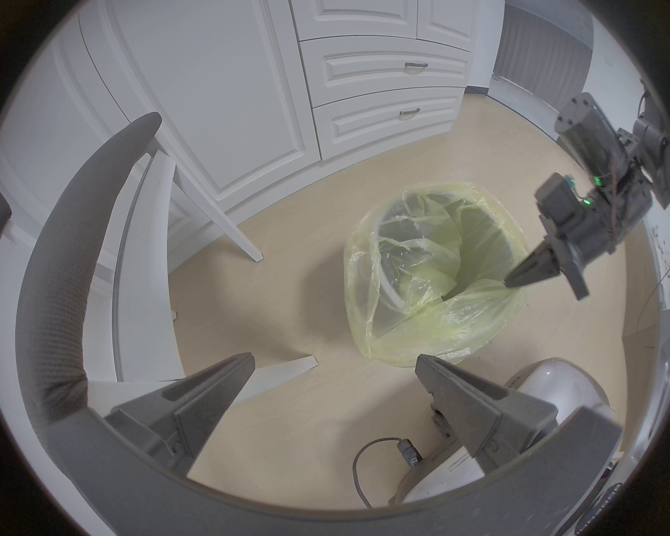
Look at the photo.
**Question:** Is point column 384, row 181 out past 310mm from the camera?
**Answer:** Yes.

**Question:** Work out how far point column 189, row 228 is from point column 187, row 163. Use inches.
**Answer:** roughly 8.3in

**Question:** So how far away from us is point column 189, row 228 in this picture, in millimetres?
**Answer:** The depth is 464mm.

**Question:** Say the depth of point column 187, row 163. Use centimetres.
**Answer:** About 32.9cm from the camera.

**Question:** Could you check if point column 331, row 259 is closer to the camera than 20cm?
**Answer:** No.

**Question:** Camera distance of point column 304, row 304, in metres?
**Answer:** Depth: 0.455m.

